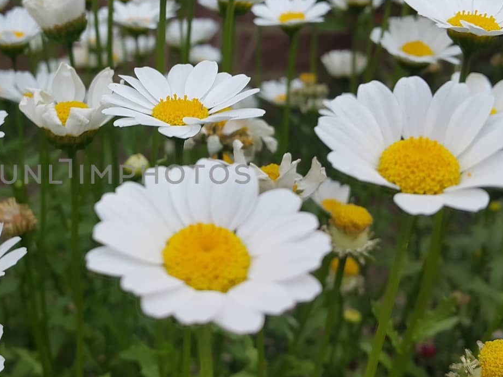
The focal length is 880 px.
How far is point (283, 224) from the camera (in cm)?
16.9
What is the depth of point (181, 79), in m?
0.229
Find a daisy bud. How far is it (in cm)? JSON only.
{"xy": [57, 11], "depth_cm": 27.7}
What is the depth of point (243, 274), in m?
0.168
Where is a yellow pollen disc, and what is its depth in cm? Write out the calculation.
Position in the image: (207, 257)
Opposite edges: (162, 249), (249, 267)
Size in the image = sqrt((249 - 162)^2 + (267 - 249)^2) = 89 px
Actual size: about 1.7 cm
Depth = focal length * actual size / size in the image = 880 * 1.7 / 89 = 16.8 cm
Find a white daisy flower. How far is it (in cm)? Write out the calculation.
Position in the image: (208, 246)
Opposite edges: (95, 227), (320, 263)
Size in the image = sqrt((320 - 95)^2 + (263 - 227)^2) = 228 px
Actual size: about 4.3 cm
Depth = focal length * actual size / size in the image = 880 * 4.3 / 228 = 16.6 cm
